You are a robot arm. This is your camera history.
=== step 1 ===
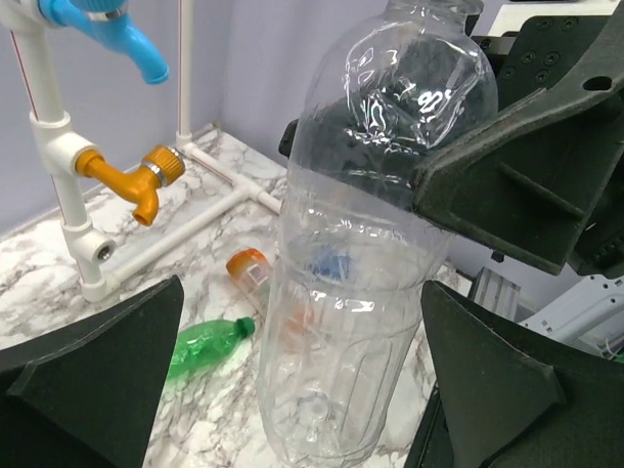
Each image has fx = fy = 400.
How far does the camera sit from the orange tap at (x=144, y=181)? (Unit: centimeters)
39
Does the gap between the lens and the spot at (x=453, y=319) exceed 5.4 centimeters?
yes
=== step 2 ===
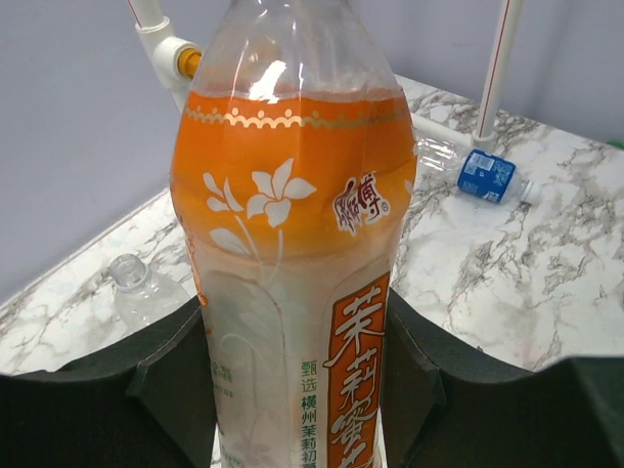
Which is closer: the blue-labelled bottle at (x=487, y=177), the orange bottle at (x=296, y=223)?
orange bottle
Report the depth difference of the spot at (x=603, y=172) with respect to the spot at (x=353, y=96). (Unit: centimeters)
55
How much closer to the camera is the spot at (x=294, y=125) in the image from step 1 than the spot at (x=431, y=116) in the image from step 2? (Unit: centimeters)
62
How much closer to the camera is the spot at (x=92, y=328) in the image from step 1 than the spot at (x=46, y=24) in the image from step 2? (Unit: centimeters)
41
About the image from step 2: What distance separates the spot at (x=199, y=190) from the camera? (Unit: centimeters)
8
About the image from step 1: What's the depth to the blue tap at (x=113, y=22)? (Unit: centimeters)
27
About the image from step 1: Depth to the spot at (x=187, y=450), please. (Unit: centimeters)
51
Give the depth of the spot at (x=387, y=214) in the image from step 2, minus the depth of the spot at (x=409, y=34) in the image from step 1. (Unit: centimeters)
-2
